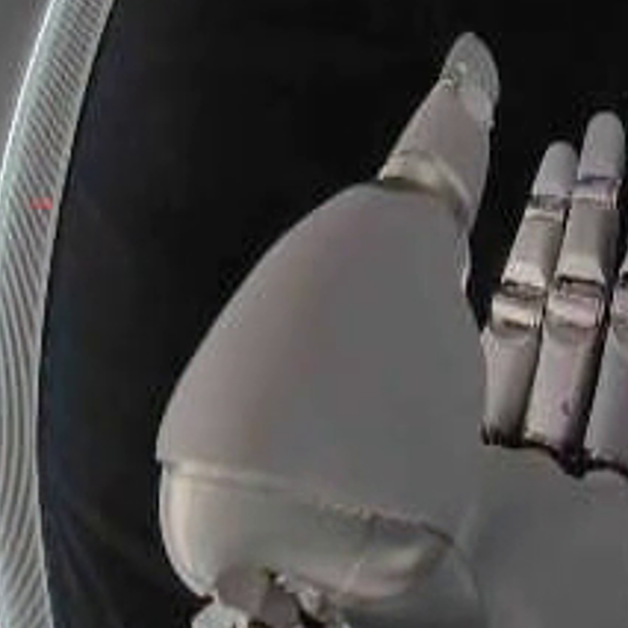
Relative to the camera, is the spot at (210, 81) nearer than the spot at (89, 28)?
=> yes
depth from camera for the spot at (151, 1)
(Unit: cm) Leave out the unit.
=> 123
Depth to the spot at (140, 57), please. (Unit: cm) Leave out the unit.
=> 121
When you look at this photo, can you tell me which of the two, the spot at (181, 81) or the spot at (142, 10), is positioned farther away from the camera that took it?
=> spot at (142, 10)
